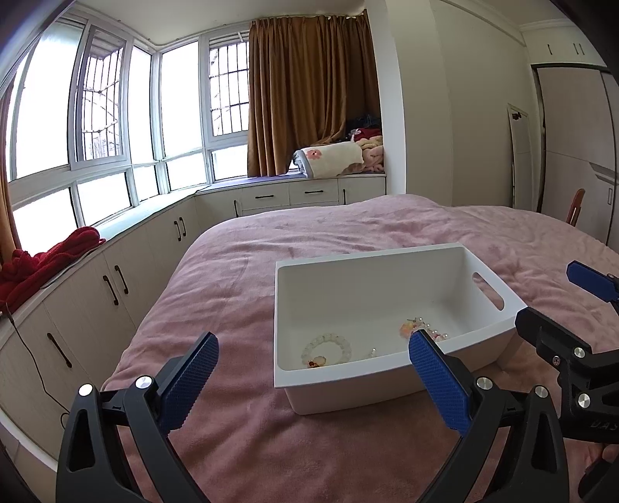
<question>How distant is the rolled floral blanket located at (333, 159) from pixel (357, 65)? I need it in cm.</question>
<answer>117.2cm.</answer>
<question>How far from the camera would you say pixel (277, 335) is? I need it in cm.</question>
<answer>20.8cm.</answer>
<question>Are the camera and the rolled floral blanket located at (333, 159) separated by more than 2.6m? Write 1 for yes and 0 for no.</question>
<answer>0</answer>
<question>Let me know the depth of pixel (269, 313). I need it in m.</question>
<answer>0.368m.</answer>
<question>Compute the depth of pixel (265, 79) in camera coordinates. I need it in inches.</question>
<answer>62.6in.</answer>
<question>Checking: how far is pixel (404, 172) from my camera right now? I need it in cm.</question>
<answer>134.0cm.</answer>
